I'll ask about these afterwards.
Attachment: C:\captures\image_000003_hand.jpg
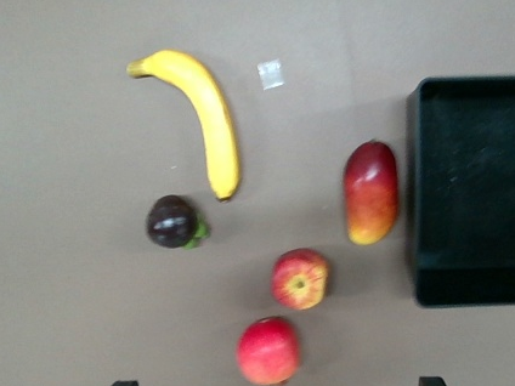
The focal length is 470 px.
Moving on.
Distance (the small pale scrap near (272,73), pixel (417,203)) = 22.7 cm
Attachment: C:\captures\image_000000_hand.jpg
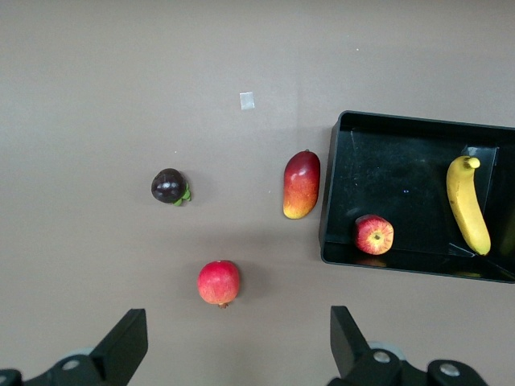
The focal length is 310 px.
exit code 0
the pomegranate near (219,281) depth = 55.0 cm
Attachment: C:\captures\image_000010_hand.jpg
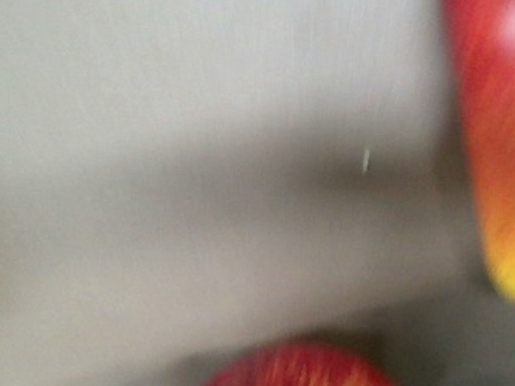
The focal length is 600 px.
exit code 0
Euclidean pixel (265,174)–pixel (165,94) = 3.6 cm
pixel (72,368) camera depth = 20.2 cm
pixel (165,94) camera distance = 17.8 cm
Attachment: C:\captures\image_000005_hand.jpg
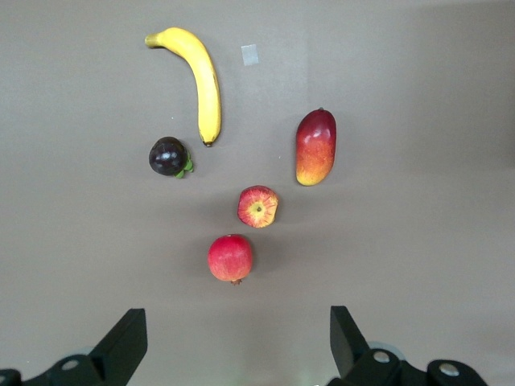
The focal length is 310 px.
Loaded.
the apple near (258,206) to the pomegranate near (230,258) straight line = 9.8 cm
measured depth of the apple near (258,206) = 49.6 cm
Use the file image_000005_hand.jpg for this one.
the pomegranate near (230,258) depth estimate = 51.1 cm
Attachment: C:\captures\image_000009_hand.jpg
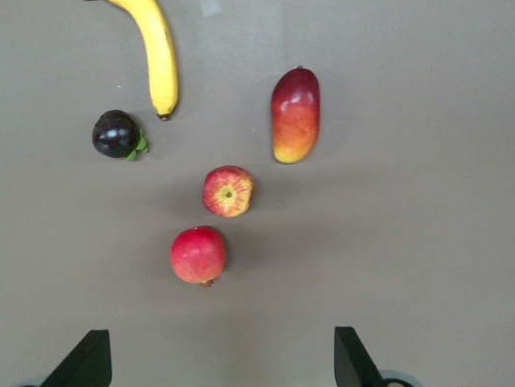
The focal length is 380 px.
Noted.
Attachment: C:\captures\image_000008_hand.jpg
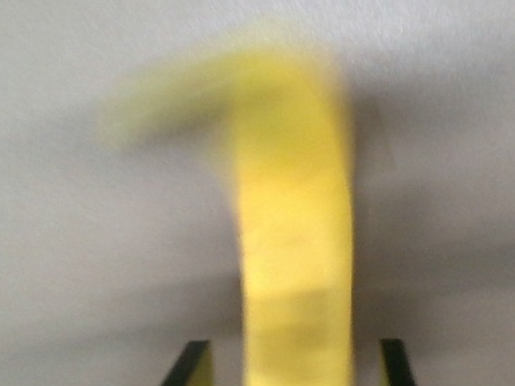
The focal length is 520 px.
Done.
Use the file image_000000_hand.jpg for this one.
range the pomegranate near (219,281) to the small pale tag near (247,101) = 32.9 cm
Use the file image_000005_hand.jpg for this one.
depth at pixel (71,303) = 59.8 cm
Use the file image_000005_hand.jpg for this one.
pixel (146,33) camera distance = 49.1 cm
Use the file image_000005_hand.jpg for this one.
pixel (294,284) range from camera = 58.8 cm
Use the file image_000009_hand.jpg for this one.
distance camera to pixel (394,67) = 51.1 cm
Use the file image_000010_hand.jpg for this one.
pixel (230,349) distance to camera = 19.4 cm
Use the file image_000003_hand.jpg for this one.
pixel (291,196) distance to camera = 58.2 cm
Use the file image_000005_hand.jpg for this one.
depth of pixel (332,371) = 63.3 cm
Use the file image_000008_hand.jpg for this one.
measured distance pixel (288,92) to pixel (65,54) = 8.4 cm
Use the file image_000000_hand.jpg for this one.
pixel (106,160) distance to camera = 59.1 cm
